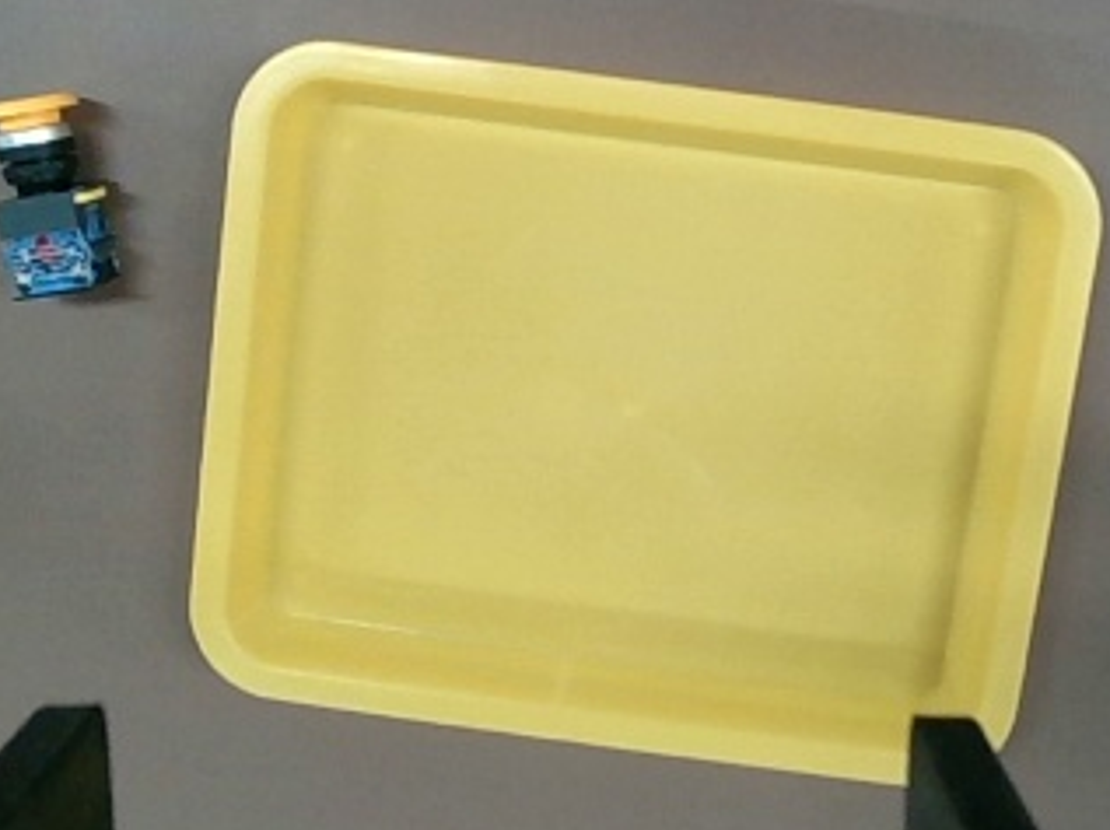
[INFO] the yellow tray breadth: 0.33m.
